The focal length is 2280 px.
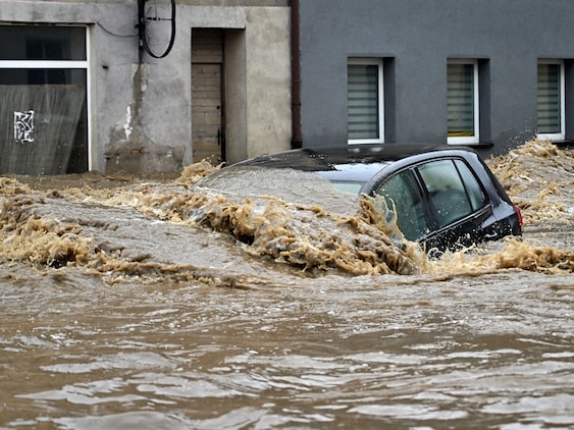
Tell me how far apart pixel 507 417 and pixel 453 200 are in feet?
27.6

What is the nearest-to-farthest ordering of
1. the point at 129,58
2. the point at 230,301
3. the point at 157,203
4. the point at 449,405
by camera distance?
the point at 449,405 → the point at 230,301 → the point at 157,203 → the point at 129,58

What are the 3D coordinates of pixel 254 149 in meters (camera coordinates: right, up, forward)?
(-0.55, 1.12, 38.69)

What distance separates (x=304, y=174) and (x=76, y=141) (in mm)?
19055

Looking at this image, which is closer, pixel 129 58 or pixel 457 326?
pixel 457 326

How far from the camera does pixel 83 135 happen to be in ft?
120

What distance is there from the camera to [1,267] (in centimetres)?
1772

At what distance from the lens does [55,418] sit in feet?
30.4

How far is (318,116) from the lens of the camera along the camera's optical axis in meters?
39.7

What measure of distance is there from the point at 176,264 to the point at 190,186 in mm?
3323

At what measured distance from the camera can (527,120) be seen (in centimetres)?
4463

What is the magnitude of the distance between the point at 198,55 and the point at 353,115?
360 centimetres

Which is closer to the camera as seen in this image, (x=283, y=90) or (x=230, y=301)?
(x=230, y=301)

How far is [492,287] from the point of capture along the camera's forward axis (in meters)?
15.1

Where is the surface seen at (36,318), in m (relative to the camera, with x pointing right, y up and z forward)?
(-1.55, -0.64, 14.09)

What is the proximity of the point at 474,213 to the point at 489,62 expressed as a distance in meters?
26.2

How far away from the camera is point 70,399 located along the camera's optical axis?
9.83m

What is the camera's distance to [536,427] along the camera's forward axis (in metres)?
8.54

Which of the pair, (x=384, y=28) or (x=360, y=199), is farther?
(x=384, y=28)

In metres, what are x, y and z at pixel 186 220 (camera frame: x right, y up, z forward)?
(-0.81, -0.04, 18.24)

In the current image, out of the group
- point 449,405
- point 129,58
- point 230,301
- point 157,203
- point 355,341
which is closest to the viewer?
point 449,405

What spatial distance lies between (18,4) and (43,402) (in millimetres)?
25508

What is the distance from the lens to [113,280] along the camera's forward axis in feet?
54.0
